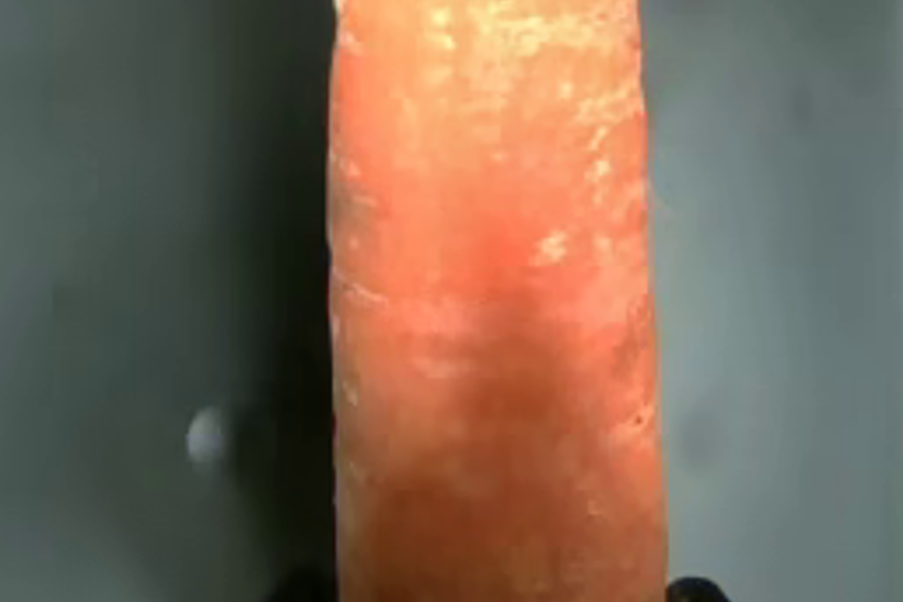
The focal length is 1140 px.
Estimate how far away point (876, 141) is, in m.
0.131
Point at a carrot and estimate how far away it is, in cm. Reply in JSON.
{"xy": [488, 120], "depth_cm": 7.6}
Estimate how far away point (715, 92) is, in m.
0.123
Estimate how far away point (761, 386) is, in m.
0.135
